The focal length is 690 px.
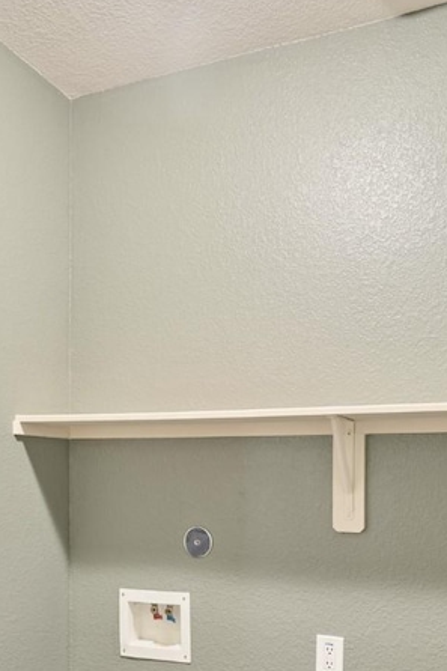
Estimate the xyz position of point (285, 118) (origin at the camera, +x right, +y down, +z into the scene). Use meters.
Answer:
(0.17, -0.59, 2.15)

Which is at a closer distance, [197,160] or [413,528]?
[413,528]

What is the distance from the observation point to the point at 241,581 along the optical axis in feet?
6.34

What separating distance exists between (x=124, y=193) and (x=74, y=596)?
1.31 metres

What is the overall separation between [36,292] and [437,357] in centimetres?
119

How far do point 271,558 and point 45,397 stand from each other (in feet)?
2.84

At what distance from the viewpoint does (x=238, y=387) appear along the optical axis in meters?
2.07

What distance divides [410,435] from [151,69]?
4.44ft

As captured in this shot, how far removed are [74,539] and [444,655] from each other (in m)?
1.19

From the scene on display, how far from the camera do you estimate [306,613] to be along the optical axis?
1.84 metres

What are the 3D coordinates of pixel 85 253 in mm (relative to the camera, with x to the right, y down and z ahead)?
(-455, -249, 2346)

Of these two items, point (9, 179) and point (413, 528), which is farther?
point (9, 179)

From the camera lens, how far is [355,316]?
1.96 metres

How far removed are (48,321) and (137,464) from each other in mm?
530

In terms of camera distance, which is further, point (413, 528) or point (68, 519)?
point (68, 519)

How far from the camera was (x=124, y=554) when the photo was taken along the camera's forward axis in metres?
2.10

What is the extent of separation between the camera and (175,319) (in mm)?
2177

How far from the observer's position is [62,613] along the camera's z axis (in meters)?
2.09

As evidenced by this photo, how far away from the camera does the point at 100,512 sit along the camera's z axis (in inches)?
85.1

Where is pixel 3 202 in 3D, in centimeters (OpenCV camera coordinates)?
(-63, -36, 209)

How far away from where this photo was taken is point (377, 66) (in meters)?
2.07
